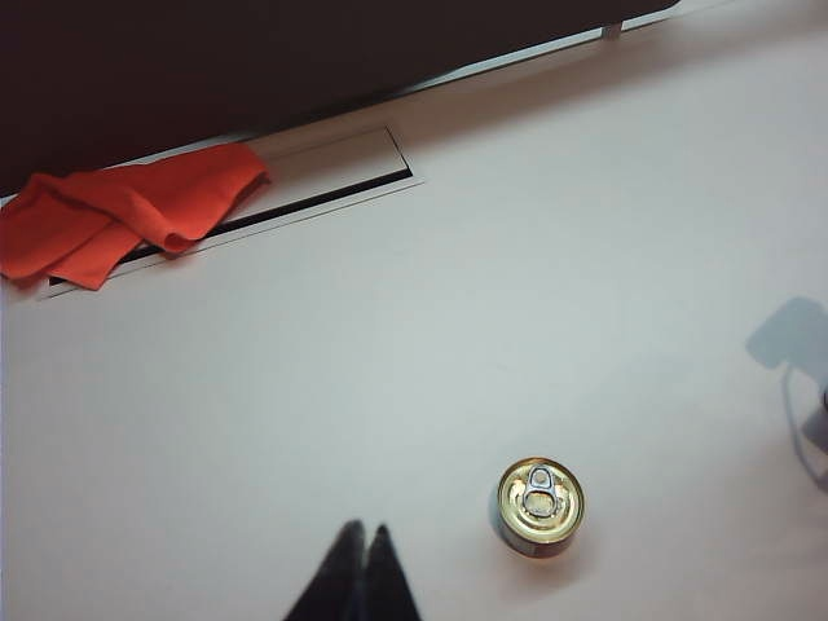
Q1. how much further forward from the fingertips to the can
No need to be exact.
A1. Roughly 184 millimetres.

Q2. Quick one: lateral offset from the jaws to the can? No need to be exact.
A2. Right by 74 millimetres.

